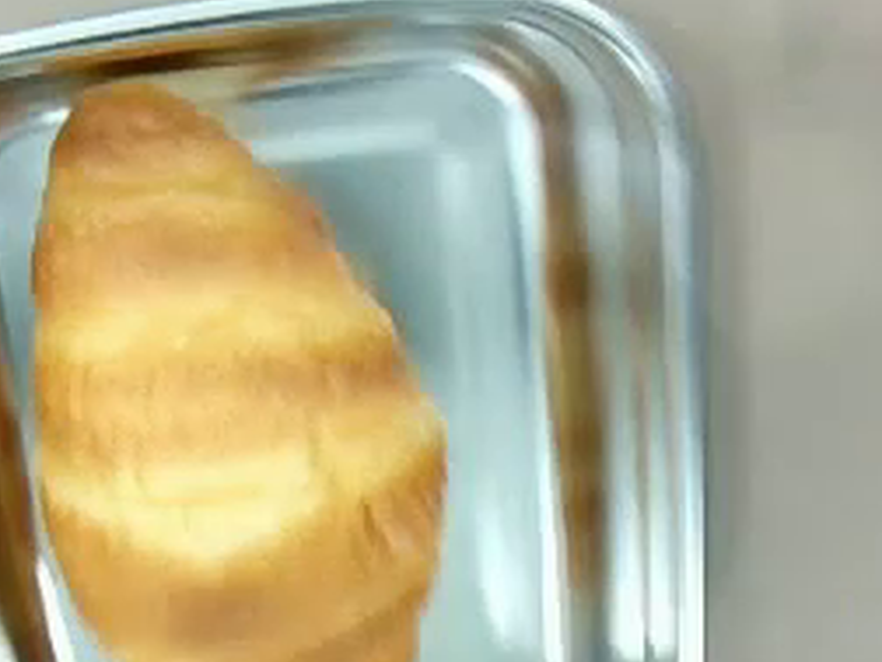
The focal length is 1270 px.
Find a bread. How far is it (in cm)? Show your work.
Position in the image: (236, 453)
Edges: (36, 476), (446, 476)
Apparent size = 446 - 36 = 410 px
True size ≈ 6.7 cm
Depth = focal length · true size / apparent size = 1270 · 6.7 / 410 = 20.8 cm
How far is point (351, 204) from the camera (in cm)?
22.7
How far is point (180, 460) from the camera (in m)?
0.191
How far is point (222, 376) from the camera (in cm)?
19.0
